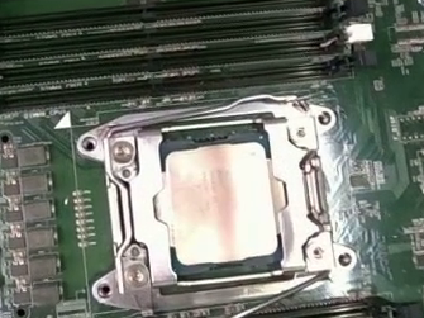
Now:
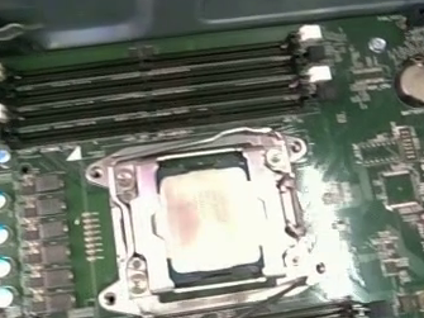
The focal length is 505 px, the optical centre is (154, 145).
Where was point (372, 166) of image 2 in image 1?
[410, 143]
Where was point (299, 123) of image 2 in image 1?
[329, 90]
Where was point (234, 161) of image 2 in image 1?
[252, 135]
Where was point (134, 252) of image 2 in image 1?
[133, 239]
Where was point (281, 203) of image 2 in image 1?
[305, 185]
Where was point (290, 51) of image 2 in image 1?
[323, 2]
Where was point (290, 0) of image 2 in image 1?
out of view
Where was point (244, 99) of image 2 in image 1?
[266, 59]
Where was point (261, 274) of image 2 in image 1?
[278, 266]
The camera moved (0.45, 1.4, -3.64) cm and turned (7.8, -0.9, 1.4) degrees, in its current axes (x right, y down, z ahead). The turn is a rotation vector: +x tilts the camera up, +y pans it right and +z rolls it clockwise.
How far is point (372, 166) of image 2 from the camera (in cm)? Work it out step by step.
Same point in image 1: (410, 143)
Lens distortion: small
With the camera's turn undone = (410, 143) rotated by (-7.8, 0.9, -1.4) degrees = (423, 206)
Shift in x = 423 - 372 = 51 px
Pixels from centre = 423 - 154 = 269 px
Depth = (focal length * move right - pixels from centre * move ahead) / shift = (505 * 0.45 - 269 * (-3.64)) / 51 = (227.25 - (-979.16)) / 51 = 1206.41 / 51 = 23.7 cm
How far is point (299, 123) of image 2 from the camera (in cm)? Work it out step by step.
Same point in image 1: (329, 90)
Lens distortion: small
With the camera's turn undone = (329, 90) rotated by (-7.8, 0.9, -1.4) degrees = (336, 155)
Shift in x = 336 - 299 = 37 px
Pixels from centre = 336 - 154 = 182 px
Depth = (focal length * move right - pixels from centre * move ahead) / shift = (505 * 0.45 - 182 * (-3.64)) / 37 = (227.25 - (-662.48)) / 37 = 889.73 / 37 = 24.0 cm
